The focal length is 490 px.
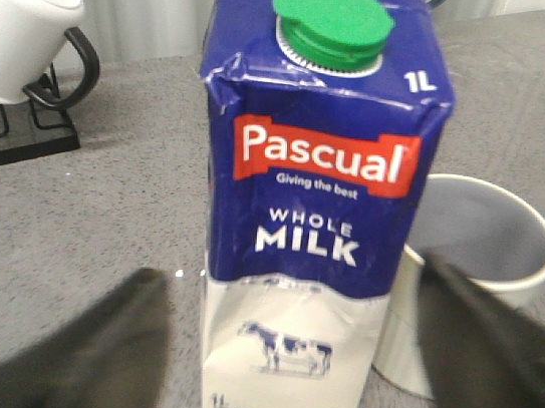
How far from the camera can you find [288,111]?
5.28 inches

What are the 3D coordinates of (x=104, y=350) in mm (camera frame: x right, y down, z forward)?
(-25, 22, 78)

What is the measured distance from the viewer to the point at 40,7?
1.088 feet

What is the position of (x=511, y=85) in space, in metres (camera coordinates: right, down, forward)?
(0.305, -0.151, 0.621)

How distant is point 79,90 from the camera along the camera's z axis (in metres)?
0.39

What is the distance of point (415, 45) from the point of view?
14.6cm

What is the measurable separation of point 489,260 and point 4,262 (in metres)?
0.29

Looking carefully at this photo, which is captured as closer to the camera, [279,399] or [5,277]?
[279,399]

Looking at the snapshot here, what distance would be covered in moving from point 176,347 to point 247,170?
168 millimetres

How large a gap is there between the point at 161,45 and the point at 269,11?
1.585 feet

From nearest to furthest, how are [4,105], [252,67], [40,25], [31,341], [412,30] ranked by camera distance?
[252,67]
[412,30]
[31,341]
[40,25]
[4,105]

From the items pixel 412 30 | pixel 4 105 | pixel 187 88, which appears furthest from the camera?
pixel 187 88

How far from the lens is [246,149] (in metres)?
0.14

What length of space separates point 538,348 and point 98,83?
1.655 feet

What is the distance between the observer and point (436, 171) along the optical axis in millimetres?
436

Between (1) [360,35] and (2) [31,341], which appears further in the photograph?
(2) [31,341]

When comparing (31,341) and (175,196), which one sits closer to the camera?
(31,341)

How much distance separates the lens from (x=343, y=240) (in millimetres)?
161

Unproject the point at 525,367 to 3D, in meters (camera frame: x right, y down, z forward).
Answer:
(0.035, 0.023, 0.069)

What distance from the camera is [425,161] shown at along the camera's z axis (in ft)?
0.46

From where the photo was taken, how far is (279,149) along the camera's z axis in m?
0.14

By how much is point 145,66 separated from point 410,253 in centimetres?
42.0

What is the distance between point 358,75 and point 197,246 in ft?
0.76
